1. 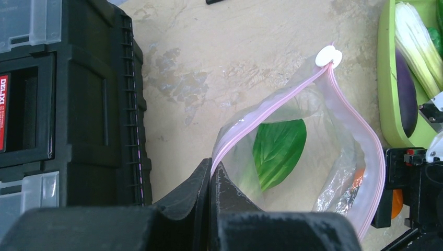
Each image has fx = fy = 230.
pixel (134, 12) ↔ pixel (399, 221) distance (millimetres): 669
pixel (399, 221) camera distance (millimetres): 375
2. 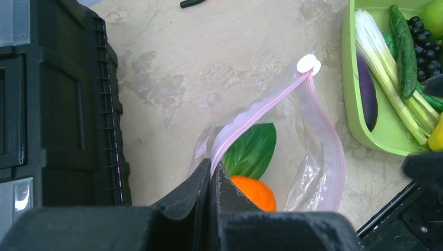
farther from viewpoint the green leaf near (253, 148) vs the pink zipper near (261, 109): green leaf
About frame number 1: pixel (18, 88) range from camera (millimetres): 258
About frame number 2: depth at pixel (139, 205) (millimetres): 405
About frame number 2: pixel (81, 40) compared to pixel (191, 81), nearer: pixel (81, 40)
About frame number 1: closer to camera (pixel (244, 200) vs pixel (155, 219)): pixel (155, 219)
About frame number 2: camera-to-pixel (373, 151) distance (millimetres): 436
